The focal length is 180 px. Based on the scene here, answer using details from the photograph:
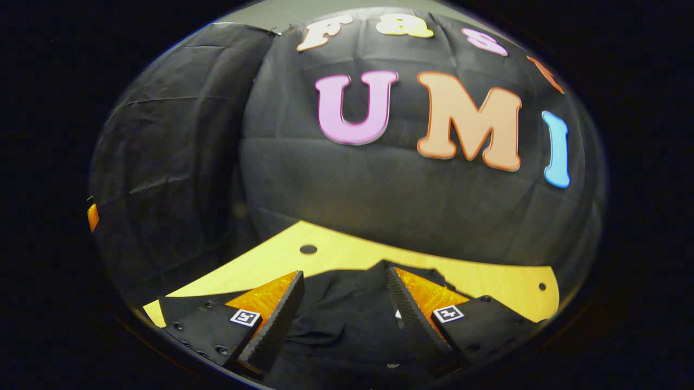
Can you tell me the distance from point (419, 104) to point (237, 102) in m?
0.807

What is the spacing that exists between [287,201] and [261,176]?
0.195m

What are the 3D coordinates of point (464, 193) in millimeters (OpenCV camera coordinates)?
(367, -64, 449)

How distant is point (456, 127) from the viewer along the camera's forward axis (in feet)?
1.248

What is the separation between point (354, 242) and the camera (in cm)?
59.2

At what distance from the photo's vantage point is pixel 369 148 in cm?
52.8

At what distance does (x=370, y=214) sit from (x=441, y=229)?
0.830 ft

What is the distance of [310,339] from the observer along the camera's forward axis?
23.6 cm

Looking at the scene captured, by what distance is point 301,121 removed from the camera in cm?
57.4

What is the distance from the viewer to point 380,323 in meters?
0.288

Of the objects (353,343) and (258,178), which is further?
(258,178)

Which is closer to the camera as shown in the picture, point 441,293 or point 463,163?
point 441,293

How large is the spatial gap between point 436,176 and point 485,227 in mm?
262

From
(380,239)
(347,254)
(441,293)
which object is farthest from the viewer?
(380,239)

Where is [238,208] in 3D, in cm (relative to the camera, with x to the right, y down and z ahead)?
(-58.0, -2.5, 87.1)

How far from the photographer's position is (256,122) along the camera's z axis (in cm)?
64.7

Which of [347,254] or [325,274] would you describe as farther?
[347,254]

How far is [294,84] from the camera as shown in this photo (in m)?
0.517

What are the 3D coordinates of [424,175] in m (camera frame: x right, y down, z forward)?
(0.244, -0.126, 0.488)

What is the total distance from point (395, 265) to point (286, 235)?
0.387m

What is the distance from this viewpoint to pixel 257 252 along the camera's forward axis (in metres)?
0.496

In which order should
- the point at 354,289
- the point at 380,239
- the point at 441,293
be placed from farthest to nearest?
the point at 380,239, the point at 354,289, the point at 441,293

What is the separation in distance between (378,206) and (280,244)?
0.361m
